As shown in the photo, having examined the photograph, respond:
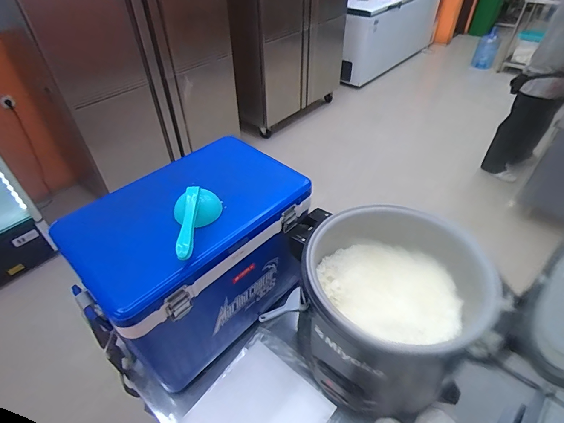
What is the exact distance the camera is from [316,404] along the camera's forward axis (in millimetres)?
744

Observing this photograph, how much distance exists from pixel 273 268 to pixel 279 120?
2281 mm

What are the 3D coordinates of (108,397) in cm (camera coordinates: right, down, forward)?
(-109.2, 116.8, 203.5)

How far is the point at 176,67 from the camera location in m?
1.922

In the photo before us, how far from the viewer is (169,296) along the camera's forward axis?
0.560 meters

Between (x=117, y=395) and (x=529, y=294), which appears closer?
(x=529, y=294)

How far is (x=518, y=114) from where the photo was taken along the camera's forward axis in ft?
7.550

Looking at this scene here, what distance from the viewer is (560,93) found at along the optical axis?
2225mm

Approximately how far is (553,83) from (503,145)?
1.524ft

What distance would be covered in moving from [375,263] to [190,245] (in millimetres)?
456

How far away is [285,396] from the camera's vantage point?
2.510ft

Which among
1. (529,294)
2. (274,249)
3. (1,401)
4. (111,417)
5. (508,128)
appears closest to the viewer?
(529,294)

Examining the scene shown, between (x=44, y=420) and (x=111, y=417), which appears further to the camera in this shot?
(x=111, y=417)

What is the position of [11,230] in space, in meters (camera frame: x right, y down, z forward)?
(-1.473, 0.103, 1.748)

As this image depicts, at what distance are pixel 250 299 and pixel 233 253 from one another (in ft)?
0.633

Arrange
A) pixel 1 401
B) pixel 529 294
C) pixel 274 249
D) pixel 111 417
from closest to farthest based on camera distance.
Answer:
pixel 529 294
pixel 274 249
pixel 1 401
pixel 111 417

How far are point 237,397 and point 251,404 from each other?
0.123 feet

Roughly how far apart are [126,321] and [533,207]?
7.902 ft

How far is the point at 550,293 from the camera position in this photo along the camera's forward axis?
504mm

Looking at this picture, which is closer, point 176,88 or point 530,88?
point 176,88

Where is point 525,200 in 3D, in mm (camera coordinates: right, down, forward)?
(1563, -73, 2156)

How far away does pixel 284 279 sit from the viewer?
884 millimetres

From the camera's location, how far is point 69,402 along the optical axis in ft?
6.283
